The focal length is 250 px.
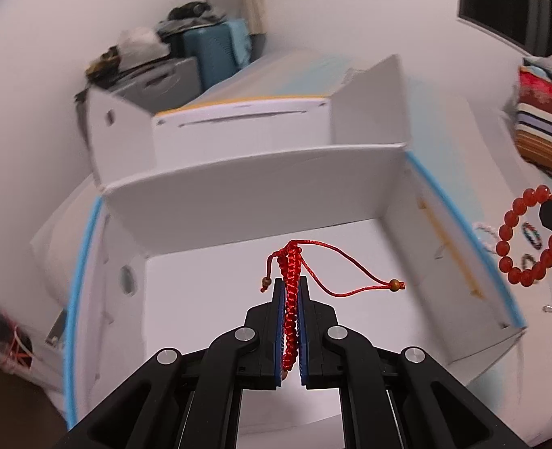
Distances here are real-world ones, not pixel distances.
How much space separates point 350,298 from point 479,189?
41.5 centimetres

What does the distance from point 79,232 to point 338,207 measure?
412mm

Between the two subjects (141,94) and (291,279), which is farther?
(141,94)

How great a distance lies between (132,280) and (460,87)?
1.418 meters

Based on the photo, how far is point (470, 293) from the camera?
171 millimetres

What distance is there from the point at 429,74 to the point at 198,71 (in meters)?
1.057

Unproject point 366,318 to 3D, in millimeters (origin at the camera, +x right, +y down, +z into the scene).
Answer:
(96, 100, 240)

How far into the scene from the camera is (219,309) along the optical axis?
25.4 centimetres

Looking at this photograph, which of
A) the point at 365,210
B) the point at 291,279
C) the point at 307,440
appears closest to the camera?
the point at 291,279

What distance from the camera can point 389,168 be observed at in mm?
262

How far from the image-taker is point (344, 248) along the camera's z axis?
302 mm

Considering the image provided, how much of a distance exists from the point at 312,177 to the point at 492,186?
1.623 feet

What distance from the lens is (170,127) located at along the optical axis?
0.406 m

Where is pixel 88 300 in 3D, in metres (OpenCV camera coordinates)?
(-0.152, 0.060, 0.151)

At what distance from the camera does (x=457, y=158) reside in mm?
489

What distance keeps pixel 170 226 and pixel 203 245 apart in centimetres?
5.4

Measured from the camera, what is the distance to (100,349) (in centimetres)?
14.7

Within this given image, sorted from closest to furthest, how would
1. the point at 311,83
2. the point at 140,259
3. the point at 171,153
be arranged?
1. the point at 140,259
2. the point at 171,153
3. the point at 311,83

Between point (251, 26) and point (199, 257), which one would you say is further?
point (251, 26)

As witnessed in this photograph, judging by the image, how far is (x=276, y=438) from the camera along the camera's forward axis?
0.163 meters

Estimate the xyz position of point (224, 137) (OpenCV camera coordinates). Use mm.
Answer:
(-95, -158, 427)

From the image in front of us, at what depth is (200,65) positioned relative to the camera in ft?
2.701

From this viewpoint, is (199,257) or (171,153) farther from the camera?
(171,153)
